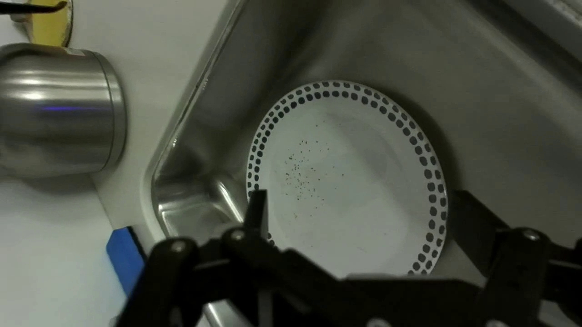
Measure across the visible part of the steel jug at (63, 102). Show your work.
True size ~ 15.7 cm
Edge pixels: (63, 47), (63, 174)
Size in pixels = 174 - 47 = 127 px
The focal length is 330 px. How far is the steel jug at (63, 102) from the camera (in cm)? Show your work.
Depth = focal length * true size / size in pixels = 330 * 15.7 / 127 = 40.8 cm
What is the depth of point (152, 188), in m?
0.44
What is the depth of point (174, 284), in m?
0.09
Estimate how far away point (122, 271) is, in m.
0.44
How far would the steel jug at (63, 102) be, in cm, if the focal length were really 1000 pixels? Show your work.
Depth = focal length * true size / size in pixels = 1000 * 15.7 / 127 = 123.6 cm
